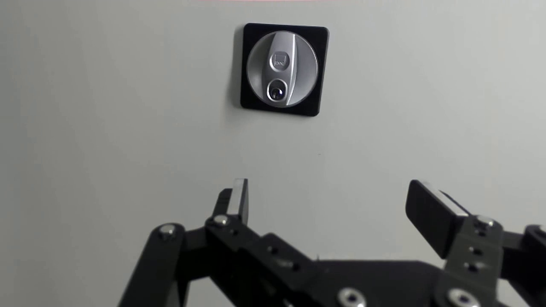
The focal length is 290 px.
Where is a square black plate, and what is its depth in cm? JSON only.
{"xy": [251, 100], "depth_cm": 33.5}
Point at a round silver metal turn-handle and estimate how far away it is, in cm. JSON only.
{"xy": [282, 68], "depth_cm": 30.6}
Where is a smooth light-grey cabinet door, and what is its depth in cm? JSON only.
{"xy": [362, 140], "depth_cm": 31.9}
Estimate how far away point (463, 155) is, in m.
0.30
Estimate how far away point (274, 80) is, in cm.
31.0
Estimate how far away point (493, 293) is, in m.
0.07
